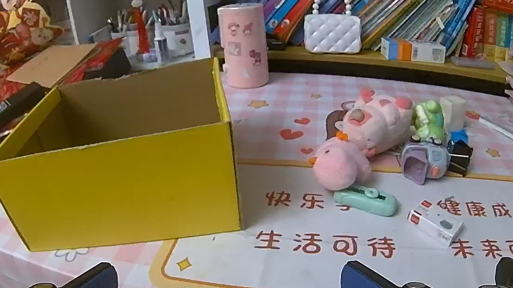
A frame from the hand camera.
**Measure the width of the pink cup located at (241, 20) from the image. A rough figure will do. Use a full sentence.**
The width of the pink cup located at (241, 20) is 8 cm.

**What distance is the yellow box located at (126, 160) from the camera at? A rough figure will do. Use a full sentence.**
In this image, the depth of the yellow box located at (126, 160) is roughly 29 cm.

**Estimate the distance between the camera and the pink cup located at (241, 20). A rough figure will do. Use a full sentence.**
Seen from the camera, the pink cup located at (241, 20) lies at a depth of 59 cm.

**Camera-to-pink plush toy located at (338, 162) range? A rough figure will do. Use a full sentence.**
The range from the camera to the pink plush toy located at (338, 162) is 34 cm.

